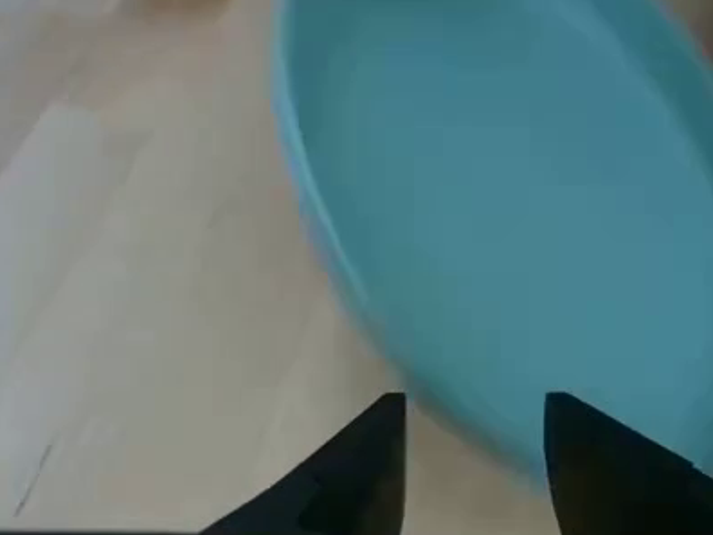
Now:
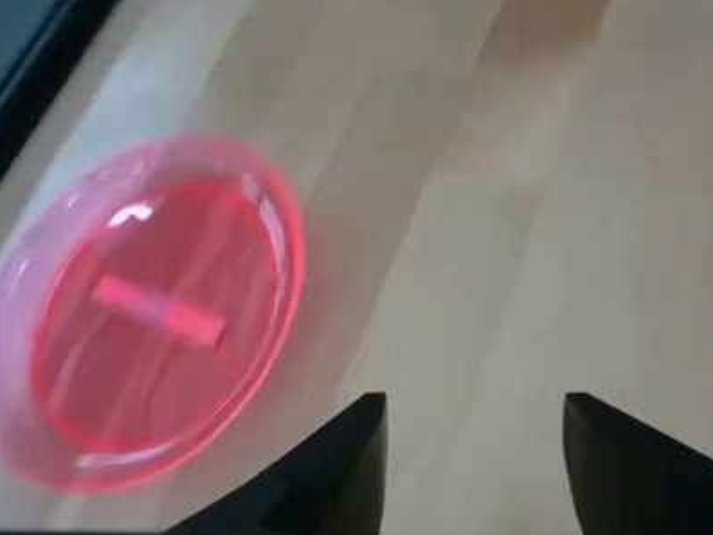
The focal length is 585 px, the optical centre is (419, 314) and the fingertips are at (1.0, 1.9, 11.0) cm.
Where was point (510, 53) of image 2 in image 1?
[146, 5]
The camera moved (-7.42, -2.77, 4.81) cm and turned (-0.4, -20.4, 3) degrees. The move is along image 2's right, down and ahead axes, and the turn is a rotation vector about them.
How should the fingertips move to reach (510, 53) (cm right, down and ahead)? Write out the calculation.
Match in image 1: (146, 5)
Lens distortion: small
Without the rotation = (146, 5) rotated by (0.4, 20.4, -3) degrees = (357, 38)
Parallax in x = 357 - 510 = -153 px
Pixels from centre = 357 - 419 = -62 px
Depth = (focal length * move right - pixels from centre * move ahead) / parallax = (585 * (-7.42) - (-62) * 4.81) / (-153) = (-4340.7 - (-298.22)) / (-153) = -4042.48 / (-153) = 26.4 cm
Right of the camera = (x - centre x) * depth / focal length = (510 - 419) * 26.4 / 585 = 4.1 cm
Down from the camera = (y - centre y) * depth / focal length = (53 - 314) * 26.4 / 585 = -11.8 cm
Offset = (right, down, depth) - fingertips = (4.1, -11.8, 26.4) - (1.0, 1.9, 11.0) = (3.1, -13.7, 15.4) cm
Between the fingers? no
